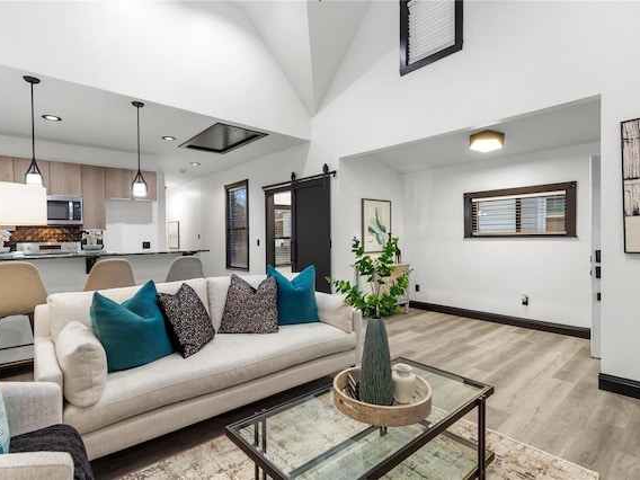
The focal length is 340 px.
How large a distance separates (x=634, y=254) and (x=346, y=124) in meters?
3.26

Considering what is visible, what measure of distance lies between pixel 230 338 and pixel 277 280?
628 millimetres

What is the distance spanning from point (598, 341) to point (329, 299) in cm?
272

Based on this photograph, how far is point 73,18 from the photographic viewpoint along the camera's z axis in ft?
10.00

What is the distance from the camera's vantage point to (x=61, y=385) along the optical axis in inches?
63.8

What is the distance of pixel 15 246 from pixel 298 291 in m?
5.01

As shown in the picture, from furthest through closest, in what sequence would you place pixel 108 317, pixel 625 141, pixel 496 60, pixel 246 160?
pixel 246 160 → pixel 496 60 → pixel 625 141 → pixel 108 317

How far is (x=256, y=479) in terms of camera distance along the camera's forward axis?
1500 mm

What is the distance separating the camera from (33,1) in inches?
112

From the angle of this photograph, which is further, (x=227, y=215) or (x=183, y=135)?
(x=227, y=215)

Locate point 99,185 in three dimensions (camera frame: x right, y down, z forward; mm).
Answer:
(-3516, -872, 5460)

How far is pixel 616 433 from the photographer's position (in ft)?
6.89

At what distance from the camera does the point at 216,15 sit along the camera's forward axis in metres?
4.00

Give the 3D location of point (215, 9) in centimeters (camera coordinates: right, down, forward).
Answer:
(-121, -267, 398)

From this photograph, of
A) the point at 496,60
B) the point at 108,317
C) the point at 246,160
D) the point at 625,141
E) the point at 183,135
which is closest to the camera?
the point at 108,317

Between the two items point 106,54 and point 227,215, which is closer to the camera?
point 106,54

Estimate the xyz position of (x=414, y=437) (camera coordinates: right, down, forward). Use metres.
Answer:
(0.38, 0.80, 1.40)

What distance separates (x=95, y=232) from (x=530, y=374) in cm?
611

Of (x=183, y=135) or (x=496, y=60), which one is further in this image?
(x=183, y=135)

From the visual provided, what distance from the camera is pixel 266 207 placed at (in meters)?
5.83

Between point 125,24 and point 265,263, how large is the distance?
12.0 feet

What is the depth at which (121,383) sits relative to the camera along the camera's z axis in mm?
1775

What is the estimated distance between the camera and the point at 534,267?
4.45 metres
